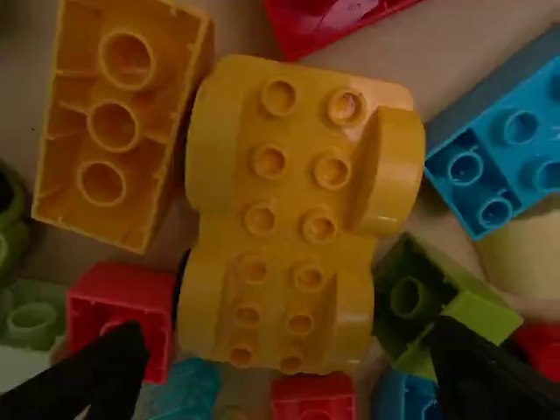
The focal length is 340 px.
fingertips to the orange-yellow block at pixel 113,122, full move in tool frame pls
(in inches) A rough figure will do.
left by 2, up by 2, forward by 1

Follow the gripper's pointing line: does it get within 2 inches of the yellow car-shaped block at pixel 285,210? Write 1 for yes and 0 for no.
1

